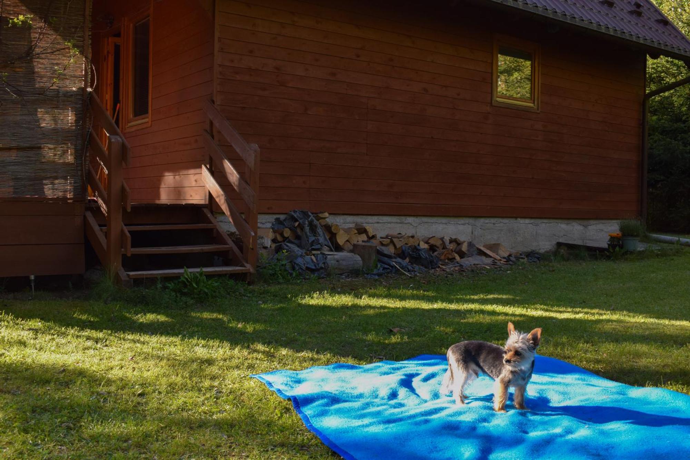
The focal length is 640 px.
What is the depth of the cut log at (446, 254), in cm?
952.3
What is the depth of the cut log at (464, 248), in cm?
986.7
